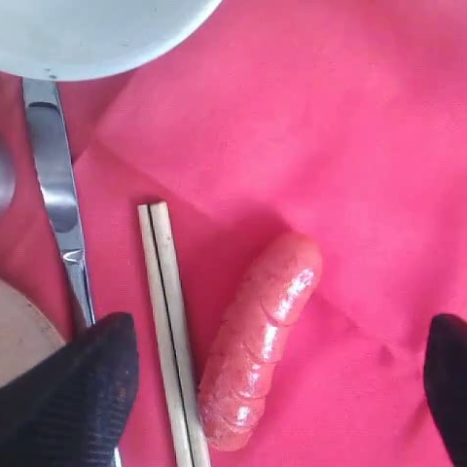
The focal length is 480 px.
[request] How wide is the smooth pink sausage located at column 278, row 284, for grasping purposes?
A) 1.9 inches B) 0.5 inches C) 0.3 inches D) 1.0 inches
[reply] D)
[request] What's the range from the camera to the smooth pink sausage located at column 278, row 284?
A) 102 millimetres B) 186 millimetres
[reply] B)
